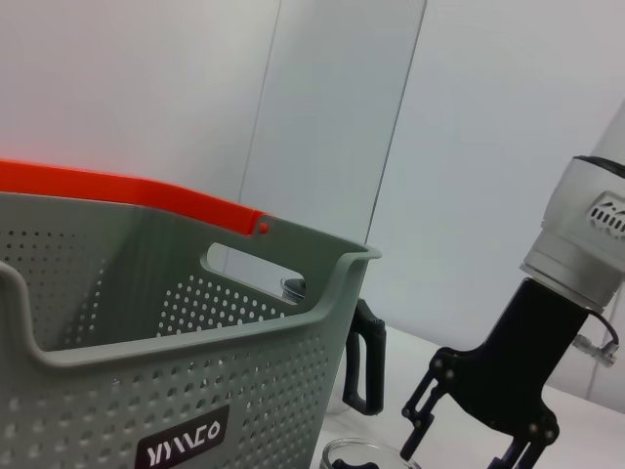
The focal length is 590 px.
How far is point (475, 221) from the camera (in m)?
0.940
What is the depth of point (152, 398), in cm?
25.8
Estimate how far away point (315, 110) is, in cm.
76.5
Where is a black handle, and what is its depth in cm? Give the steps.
Position in the image: (367, 326)
Opposite edges: (362, 413), (366, 304)
Size in pixels = sqrt((366 - 362)^2 + (413 - 304)^2) = 109 px
Actual size ≈ 10.4 cm
Distance from the camera = focal length * actual size / size in pixels = 590 * 10.4 / 109 = 56.3 cm
